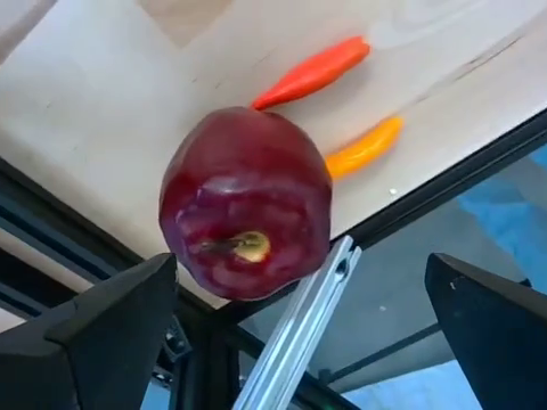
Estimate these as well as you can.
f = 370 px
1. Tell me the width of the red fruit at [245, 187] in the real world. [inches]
2.5
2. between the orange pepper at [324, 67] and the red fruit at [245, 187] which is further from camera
orange pepper
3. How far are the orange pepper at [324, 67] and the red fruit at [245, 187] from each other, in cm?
7.9
